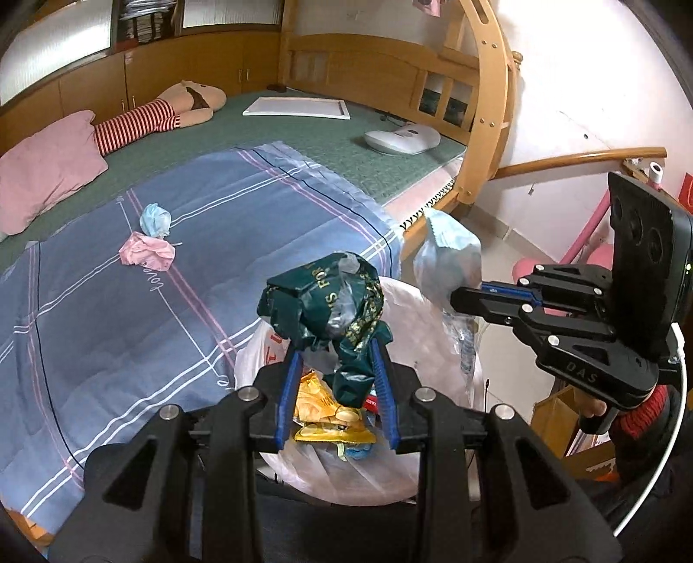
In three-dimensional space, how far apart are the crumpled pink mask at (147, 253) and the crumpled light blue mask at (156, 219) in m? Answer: 0.097m
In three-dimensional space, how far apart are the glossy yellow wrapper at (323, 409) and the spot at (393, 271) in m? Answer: 0.345m
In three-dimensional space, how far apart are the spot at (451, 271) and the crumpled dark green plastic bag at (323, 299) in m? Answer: 0.095m
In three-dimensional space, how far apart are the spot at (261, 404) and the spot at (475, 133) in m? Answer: 0.868m
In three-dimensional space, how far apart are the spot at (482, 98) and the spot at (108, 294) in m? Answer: 1.018m
